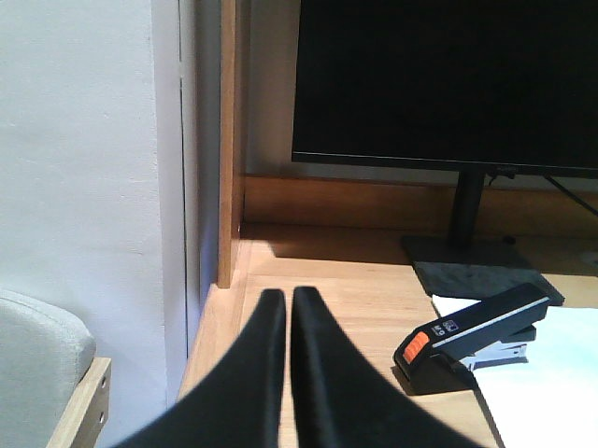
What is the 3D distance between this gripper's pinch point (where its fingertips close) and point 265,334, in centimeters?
3.1

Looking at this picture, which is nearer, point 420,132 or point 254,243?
point 420,132

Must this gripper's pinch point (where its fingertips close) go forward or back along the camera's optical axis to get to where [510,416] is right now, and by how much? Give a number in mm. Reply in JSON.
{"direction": "forward", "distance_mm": 274}

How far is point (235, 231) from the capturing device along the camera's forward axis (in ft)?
2.064

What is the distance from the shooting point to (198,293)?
75.8 centimetres

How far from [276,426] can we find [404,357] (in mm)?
400

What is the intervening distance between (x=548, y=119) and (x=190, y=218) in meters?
0.485

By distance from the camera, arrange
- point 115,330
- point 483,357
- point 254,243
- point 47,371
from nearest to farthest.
point 483,357 → point 47,371 → point 115,330 → point 254,243

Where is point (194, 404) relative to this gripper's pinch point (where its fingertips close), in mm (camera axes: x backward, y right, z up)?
(52, -14, 1)

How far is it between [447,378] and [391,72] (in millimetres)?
336

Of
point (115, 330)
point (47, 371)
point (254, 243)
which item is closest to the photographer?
point (47, 371)

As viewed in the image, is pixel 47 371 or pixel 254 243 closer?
pixel 47 371

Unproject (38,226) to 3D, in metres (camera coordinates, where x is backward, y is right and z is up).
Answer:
(-0.543, -0.288, -0.022)

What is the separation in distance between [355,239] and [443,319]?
0.308 m

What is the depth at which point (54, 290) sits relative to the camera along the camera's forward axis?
573mm

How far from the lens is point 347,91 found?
0.547 m

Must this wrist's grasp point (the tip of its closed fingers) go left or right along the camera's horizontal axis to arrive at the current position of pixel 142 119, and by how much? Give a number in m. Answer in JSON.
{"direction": "left", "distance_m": 0.154}

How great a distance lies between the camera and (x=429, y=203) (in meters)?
0.766

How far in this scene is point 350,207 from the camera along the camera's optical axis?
77.1 cm

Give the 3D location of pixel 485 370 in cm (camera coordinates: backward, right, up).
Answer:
(-44.2, 19.0, -15.5)

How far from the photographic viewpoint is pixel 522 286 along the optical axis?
1.462 ft

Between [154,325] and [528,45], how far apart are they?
0.560 metres

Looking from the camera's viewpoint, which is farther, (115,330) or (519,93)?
(115,330)

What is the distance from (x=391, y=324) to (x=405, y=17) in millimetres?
349

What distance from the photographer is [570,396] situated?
0.423 meters

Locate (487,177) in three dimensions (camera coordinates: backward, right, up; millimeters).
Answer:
(-769, 335, 49)

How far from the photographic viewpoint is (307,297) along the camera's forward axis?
10.8cm
